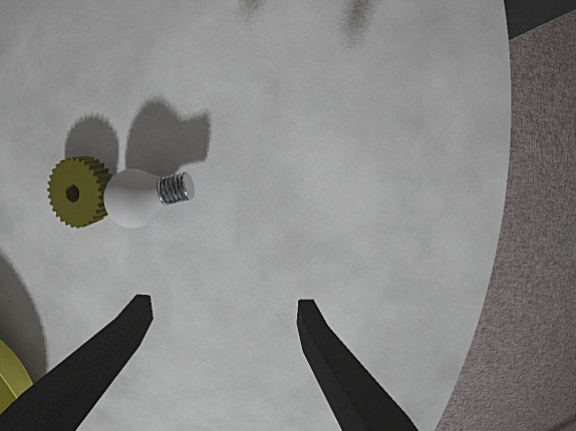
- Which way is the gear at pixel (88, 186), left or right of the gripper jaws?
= left
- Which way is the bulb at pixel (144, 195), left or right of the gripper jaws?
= left
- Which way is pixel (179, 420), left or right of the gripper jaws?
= left
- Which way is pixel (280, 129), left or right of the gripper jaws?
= right
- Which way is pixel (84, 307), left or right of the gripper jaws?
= left
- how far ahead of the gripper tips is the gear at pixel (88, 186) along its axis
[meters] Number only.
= 0.085
